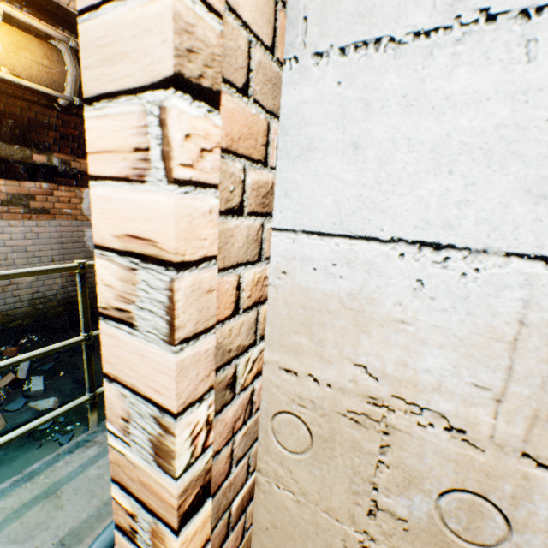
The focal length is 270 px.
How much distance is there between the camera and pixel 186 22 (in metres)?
0.31

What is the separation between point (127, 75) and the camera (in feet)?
1.11

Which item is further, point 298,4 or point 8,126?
point 8,126

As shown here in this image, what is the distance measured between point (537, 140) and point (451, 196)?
0.12 meters

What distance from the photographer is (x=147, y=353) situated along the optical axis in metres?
0.41

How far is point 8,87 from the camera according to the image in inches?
130

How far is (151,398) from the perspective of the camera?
0.42 m

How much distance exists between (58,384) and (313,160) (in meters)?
4.74

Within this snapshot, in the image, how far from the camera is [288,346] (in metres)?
0.65

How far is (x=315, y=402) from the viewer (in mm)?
639

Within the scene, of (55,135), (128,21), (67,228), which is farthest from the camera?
(67,228)

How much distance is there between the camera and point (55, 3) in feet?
9.59

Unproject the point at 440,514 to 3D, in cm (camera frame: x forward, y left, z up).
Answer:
(54, -33, -48)

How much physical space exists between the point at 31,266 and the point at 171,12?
17.2ft

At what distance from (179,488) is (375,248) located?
53cm

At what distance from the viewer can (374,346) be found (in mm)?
552

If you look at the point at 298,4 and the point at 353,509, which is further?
the point at 353,509

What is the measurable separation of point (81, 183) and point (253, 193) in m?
5.19

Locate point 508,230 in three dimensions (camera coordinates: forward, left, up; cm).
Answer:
(42, -36, 7)

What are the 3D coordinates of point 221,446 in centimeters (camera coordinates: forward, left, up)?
(58, 11, -37)

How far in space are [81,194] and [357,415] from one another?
542 centimetres

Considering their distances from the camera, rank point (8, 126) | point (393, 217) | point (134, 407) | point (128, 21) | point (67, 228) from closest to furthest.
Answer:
point (128, 21), point (134, 407), point (393, 217), point (8, 126), point (67, 228)

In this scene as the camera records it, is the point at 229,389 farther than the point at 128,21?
Yes
